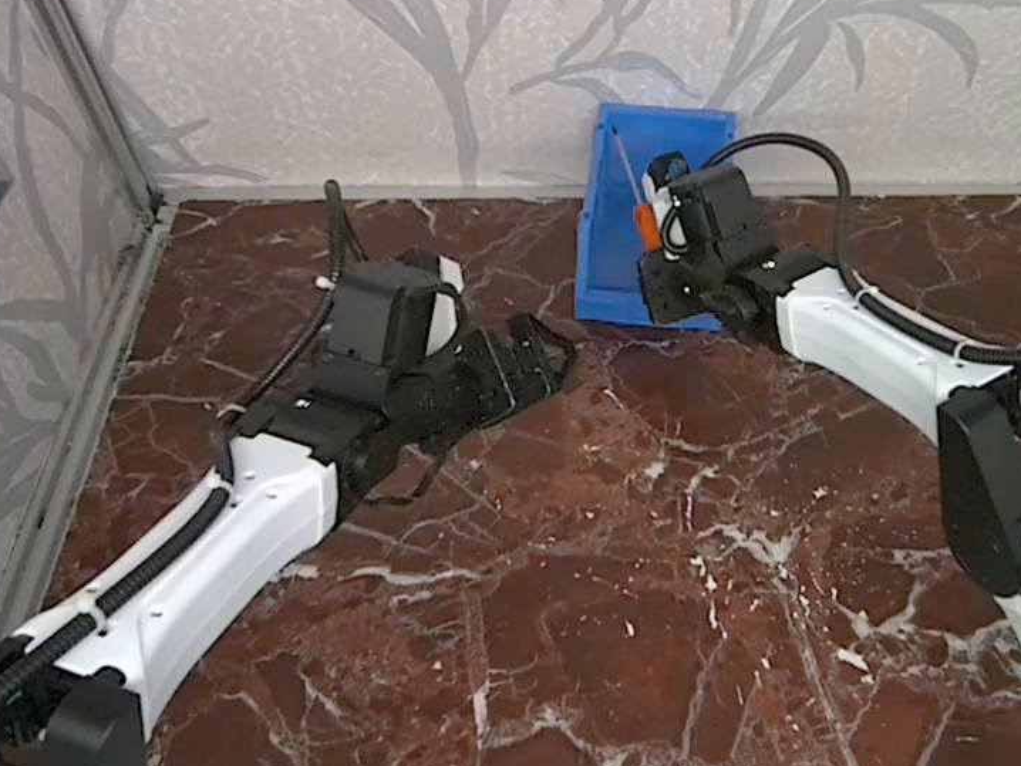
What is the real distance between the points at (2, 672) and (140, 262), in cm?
87.1
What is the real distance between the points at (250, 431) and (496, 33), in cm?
63.1
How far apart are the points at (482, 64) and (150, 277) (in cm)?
44.7
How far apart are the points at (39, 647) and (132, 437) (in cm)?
62.4
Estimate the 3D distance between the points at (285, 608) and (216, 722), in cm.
10.5
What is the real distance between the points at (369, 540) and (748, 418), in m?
0.383
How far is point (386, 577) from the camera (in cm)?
93.7
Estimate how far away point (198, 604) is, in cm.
49.3
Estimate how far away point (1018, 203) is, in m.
1.236
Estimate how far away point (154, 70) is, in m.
1.137
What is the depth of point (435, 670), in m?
0.881
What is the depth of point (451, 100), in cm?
118.0
